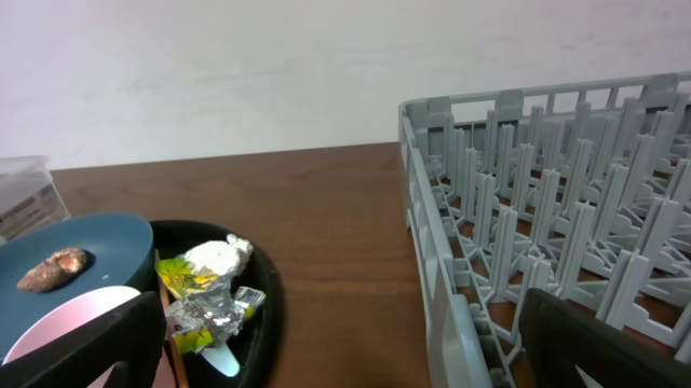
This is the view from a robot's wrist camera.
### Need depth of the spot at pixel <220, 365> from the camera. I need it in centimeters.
24.2 centimeters

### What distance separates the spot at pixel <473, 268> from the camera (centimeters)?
31.6 centimeters

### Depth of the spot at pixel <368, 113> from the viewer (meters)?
0.591 meters

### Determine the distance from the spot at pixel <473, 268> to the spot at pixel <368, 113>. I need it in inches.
13.7 inches

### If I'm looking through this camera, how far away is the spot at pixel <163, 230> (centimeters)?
42.1 centimeters

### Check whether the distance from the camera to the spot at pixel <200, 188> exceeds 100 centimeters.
No

